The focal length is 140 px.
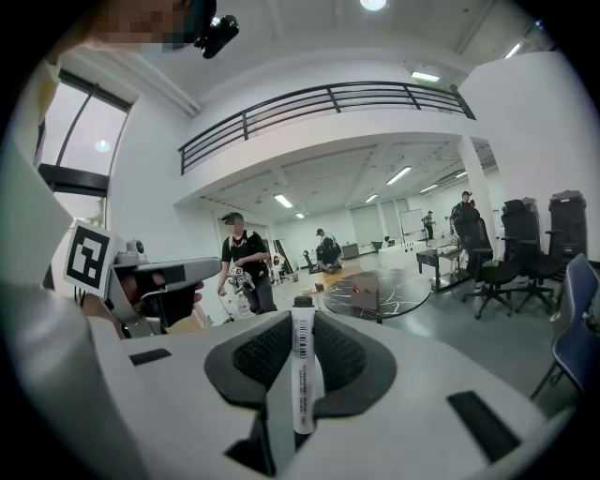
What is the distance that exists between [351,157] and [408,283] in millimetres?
2676

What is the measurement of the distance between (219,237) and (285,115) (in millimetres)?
3120

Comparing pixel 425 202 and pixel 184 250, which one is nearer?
pixel 184 250

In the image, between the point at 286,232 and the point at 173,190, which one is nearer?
the point at 173,190

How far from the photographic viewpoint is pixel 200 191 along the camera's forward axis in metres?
2.18

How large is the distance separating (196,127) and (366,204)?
6.10 metres

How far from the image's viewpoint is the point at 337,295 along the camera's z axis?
1.02 m

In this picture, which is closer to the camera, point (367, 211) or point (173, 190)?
point (173, 190)

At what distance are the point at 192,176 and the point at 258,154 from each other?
4.413 feet

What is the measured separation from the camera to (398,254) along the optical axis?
162.84 inches

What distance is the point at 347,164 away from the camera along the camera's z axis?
2887 millimetres

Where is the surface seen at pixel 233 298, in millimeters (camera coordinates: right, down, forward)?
(-1671, 1455, 3146)

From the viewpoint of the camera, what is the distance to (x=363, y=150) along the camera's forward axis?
2.37 metres

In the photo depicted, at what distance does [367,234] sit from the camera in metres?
5.64

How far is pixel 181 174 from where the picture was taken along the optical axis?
2262 millimetres

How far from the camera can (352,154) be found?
8.130 ft

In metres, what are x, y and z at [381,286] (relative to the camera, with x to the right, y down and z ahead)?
(0.597, 0.354, 0.960)
